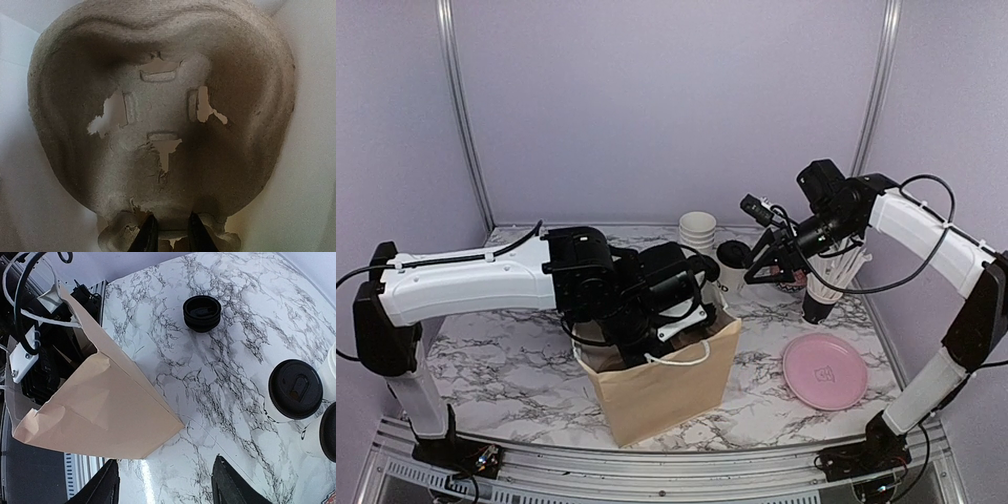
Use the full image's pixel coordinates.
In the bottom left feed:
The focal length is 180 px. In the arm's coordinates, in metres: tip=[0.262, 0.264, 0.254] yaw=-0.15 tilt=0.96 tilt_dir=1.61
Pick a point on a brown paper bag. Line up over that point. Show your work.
Brown paper bag: at (100, 404)
Spot straight below the gripper: (199, 463)
Gap right in the image: about -0.060 m
Gap up in the image: about 0.051 m
Image right, in the arm's axes = (cos(yaw), sin(yaw)) = (cos(-0.15), sin(-0.15)) = (0.989, -0.149)
Image up, in the arm's axes = (-sin(yaw), cos(yaw)) = (0.149, 0.989)
Move = gap right * image right + gap up * image up = -0.060 * (0.989, -0.149) + 0.051 * (0.149, 0.989) = (-0.052, 0.059) m
New position = tip + move = (0.262, 0.264) + (-0.052, 0.059) = (0.210, 0.323) m
Length of the move = sqrt((-0.052)^2 + 0.059^2) = 0.079 m
Lined up already (within 0.02 m)? 0.079 >= 0.02, so no
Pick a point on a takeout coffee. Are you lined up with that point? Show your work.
Takeout coffee: at (295, 389)
Spot straight below the gripper: (199, 463)
Gap right in the image: about 0.149 m
Gap up in the image: about 0.076 m
Image right, in the arm's axes = (cos(yaw), sin(yaw)) = (cos(-0.15), sin(-0.15)) = (0.989, -0.149)
Image up, in the arm's axes = (-sin(yaw), cos(yaw)) = (0.149, 0.989)
Move = gap right * image right + gap up * image up = 0.149 * (0.989, -0.149) + 0.076 * (0.149, 0.989) = (0.159, 0.053) m
New position = tip + move = (0.262, 0.264) + (0.159, 0.053) = (0.421, 0.317) m
Length of the move = sqrt(0.159^2 + 0.053^2) = 0.168 m
Lined up (within 0.02 m)? 0.168 >= 0.02, so no
